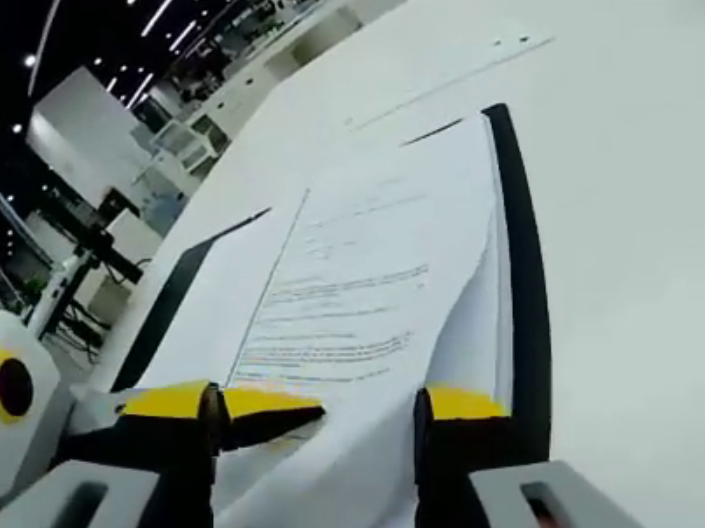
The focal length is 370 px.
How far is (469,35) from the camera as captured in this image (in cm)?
38.1

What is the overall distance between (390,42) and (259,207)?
39.0 centimetres

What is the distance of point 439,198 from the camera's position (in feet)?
0.74

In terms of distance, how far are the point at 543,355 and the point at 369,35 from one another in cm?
79.2

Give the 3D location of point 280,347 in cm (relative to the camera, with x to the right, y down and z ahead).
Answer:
(-4.5, 5.4, 23.1)

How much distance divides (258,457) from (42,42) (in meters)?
4.34

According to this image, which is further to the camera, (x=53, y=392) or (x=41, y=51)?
(x=41, y=51)

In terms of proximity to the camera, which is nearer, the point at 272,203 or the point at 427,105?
the point at 427,105

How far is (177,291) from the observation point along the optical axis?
448mm

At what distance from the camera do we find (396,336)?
0.18 metres

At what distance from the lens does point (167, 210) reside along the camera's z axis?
11.599 feet

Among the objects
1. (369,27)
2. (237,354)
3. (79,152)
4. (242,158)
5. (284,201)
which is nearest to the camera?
(237,354)

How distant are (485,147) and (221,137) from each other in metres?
3.23

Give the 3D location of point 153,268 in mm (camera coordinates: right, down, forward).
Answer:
(-363, 14, 609)

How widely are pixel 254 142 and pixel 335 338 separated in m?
0.60

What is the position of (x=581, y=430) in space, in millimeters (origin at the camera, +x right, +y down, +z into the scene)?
(86, 63, 107)

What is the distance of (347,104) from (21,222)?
0.53 meters

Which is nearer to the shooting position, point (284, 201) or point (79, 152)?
point (284, 201)

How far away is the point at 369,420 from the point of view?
0.517ft

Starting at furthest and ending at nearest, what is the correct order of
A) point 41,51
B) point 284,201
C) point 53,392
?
point 41,51 → point 284,201 → point 53,392

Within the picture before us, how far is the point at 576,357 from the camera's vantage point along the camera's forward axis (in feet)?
0.41

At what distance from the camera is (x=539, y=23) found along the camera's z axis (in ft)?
0.97

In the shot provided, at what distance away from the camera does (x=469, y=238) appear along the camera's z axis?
0.19m
